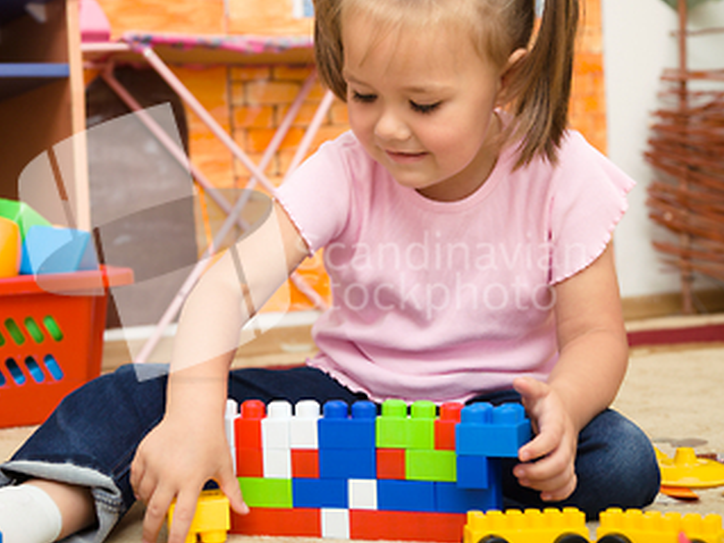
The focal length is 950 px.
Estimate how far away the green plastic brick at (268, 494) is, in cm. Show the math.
Edge pixels: (241, 491), (292, 492)
True size ≈ 3.7 cm
Apparent size = √((292 − 241)² + (492 − 491)²) = 51 px
Distance from the camera = focal length × true size ÷ apparent size = 950 × 3.7 ÷ 51 = 68.9 cm
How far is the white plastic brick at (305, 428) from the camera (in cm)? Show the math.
Edge pixels: (306, 400), (302, 449)
True size ≈ 3.5 cm
Apparent size = √((306 − 302)² + (449 − 400)²) = 49 px
Distance from the camera = focal length × true size ÷ apparent size = 950 × 3.5 ÷ 49 = 67.9 cm
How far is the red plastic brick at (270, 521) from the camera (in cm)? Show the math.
Edge pixels: (231, 520), (320, 523)
True size ≈ 6.6 cm
Apparent size = √((320 − 231)² + (523 − 520)²) = 89 px
Distance from the camera = focal length × true size ÷ apparent size = 950 × 6.6 ÷ 89 = 70.4 cm
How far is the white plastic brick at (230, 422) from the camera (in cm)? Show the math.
Edge pixels: (235, 400), (231, 450)
True size ≈ 3.7 cm
Apparent size = √((235 − 231)² + (450 − 400)²) = 50 px
Distance from the camera = focal length × true size ÷ apparent size = 950 × 3.7 ÷ 50 = 70.3 cm
